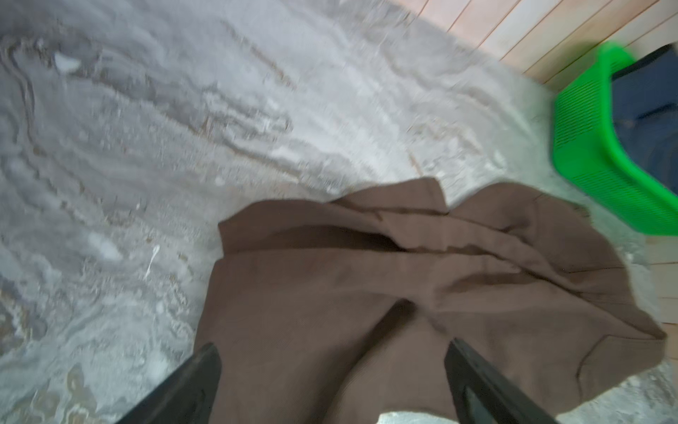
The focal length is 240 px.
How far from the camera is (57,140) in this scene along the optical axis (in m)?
0.221

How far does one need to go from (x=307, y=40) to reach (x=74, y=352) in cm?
40.8

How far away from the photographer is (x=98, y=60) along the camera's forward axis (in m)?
0.247

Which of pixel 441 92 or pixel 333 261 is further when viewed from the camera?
pixel 441 92

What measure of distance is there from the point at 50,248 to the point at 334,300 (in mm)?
252

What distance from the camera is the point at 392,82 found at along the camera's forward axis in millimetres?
371

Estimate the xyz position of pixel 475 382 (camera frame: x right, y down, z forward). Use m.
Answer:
(0.045, 0.048, 0.075)

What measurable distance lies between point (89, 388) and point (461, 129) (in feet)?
1.755

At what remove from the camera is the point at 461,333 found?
288 mm

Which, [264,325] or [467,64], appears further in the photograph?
[467,64]

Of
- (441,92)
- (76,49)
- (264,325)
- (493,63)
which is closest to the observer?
(264,325)

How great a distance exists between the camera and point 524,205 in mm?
360

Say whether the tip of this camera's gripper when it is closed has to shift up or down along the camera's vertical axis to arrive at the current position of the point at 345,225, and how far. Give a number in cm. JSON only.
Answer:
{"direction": "up", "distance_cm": 4.4}

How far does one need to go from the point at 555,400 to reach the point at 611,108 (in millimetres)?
411

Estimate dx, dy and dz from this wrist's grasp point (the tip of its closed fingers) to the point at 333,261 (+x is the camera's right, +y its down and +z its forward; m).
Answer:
(0.003, -0.014, 0.126)

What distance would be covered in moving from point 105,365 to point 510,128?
0.636 m

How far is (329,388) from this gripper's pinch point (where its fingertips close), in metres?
0.157

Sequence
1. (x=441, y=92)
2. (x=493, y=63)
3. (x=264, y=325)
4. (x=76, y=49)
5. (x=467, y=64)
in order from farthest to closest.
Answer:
(x=493, y=63) → (x=467, y=64) → (x=441, y=92) → (x=76, y=49) → (x=264, y=325)

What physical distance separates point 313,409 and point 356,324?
77mm

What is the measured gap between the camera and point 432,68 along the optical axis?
407 millimetres

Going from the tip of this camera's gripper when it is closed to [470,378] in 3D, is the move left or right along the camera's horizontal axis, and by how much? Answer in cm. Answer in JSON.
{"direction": "right", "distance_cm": 4.6}

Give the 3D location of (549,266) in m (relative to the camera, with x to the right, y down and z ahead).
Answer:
(0.308, 0.062, 0.334)

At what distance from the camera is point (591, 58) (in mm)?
491

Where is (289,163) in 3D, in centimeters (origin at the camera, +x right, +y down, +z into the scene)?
(-5.1, -6.3, 28.9)

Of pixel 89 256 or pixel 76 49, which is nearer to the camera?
pixel 89 256

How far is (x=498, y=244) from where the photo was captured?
1.101ft

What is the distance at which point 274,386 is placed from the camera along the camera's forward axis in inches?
8.13
